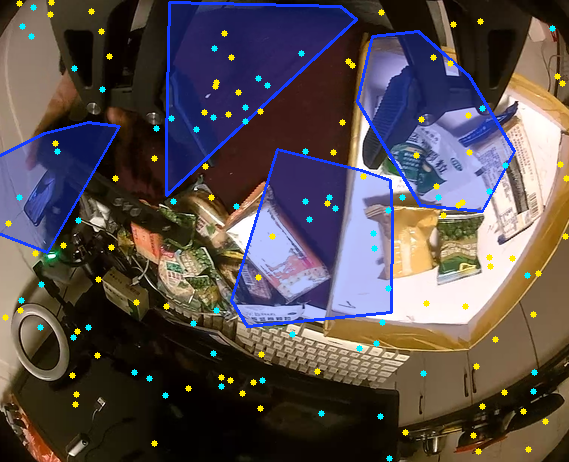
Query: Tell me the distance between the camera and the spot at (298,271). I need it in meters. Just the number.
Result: 0.228
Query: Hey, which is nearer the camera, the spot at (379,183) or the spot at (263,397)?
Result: spot at (379,183)
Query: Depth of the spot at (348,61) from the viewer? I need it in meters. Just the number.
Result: 0.126
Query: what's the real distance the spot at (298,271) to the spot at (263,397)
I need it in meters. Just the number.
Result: 0.256
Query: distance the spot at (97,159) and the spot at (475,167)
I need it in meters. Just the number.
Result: 0.259
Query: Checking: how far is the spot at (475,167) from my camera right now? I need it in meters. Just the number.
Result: 0.102
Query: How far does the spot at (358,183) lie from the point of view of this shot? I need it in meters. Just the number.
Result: 0.179
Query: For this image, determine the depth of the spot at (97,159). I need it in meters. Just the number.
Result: 0.124
